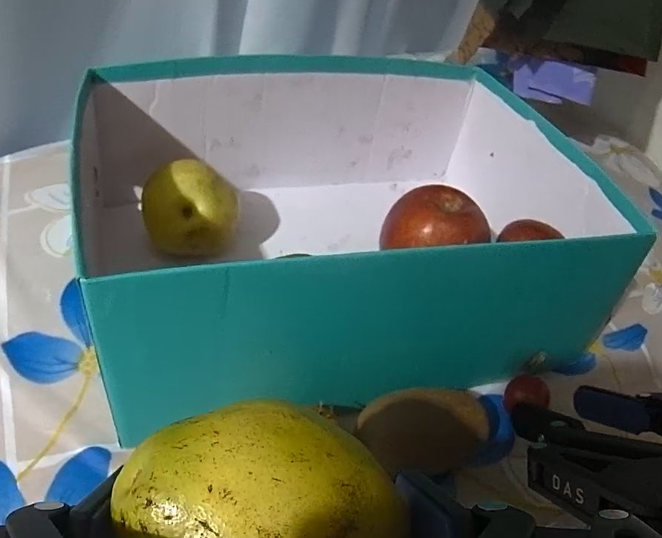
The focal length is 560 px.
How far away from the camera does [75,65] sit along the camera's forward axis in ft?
1.382

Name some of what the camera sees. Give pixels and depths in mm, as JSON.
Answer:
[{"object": "big yellow-green mango", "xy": [260, 508], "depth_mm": 95}, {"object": "yellow apple", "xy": [189, 216], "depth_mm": 307}, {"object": "teal box", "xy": [364, 322], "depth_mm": 222}]

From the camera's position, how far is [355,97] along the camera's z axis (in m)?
0.387

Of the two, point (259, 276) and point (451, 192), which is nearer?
point (259, 276)

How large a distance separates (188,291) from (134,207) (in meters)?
0.216

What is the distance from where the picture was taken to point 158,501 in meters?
0.097

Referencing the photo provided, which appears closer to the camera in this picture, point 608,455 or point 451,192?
point 608,455

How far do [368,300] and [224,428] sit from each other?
114mm

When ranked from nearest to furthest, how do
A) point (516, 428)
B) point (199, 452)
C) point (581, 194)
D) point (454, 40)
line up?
point (199, 452) → point (516, 428) → point (581, 194) → point (454, 40)

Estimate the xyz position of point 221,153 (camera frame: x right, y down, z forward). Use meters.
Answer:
(-0.074, -0.082, 0.378)

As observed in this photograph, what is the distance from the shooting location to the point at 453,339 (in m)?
0.254

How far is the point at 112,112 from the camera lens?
0.326 metres

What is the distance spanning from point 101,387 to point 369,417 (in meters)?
0.135

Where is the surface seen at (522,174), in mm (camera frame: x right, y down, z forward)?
(135, -69, 373)

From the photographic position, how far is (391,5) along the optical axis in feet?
1.923

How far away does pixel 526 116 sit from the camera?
35.9 centimetres

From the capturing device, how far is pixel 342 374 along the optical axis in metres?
0.242

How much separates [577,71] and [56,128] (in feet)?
1.589
